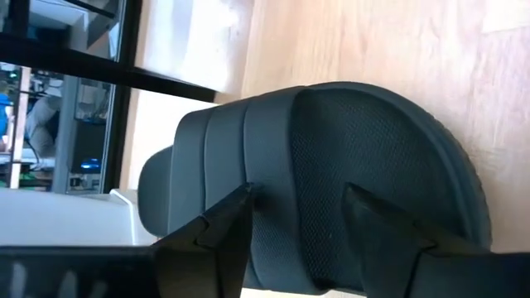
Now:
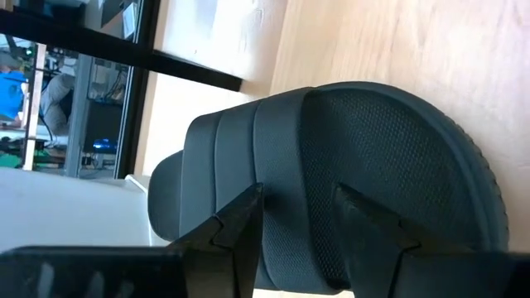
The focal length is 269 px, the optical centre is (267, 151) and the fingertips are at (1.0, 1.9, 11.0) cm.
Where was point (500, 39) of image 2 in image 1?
[422, 45]
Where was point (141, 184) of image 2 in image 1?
[125, 197]
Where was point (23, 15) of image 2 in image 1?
[7, 39]
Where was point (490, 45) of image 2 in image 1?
[416, 51]
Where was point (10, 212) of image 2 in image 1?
out of view
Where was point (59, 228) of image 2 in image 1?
[42, 242]
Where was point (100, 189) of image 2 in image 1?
[84, 204]
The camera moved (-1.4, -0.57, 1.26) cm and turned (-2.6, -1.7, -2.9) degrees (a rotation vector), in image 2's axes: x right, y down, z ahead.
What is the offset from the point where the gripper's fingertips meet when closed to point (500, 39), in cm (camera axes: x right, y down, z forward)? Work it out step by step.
Same point in image 1: (422, 45)
Lens distortion: small
With the camera's turn undone = (422, 45) rotated by (2.6, 1.7, 2.9) degrees = (442, 37)
Disparity in x = 442 - 500 = -58 px
Pixels from centre = 442 - 267 = 175 px
Depth = (focal length × move right - pixels from centre × move ahead) / disparity = (269 × (-1.4) - 175 × 1.26) / (-58) = (-376.6 - 220.5) / (-58) = -597.1 / (-58) = 10.3 cm
Right of the camera ≈ 9.1 cm
Down from the camera ≈ -4.4 cm
Offset = (right, down, depth) - fingertips = (9.1, -4.4, 10.3) - (1.0, 1.9, 11.0) = (8.1, -6.3, -0.7) cm
Would the fingertips close on that exact spot? no
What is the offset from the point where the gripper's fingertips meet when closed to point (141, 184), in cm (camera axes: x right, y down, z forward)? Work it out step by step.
Same point in image 1: (125, 197)
Lens distortion: small
With the camera's turn undone = (125, 197) rotated by (2.6, 1.7, 2.9) degrees = (134, 177)
Disparity in x = 134 - 141 = -7 px, too small to triangulate
Estimated depth ≈ 28.3 cm
Right of the camera ≈ -13.4 cm
Down from the camera ≈ 3.4 cm
Offset = (right, down, depth) - fingertips = (-13.4, 3.4, 28.3) - (1.0, 1.9, 11.0) = (-14.4, 1.5, 17.3) cm
Would the fingertips close on that exact spot? no
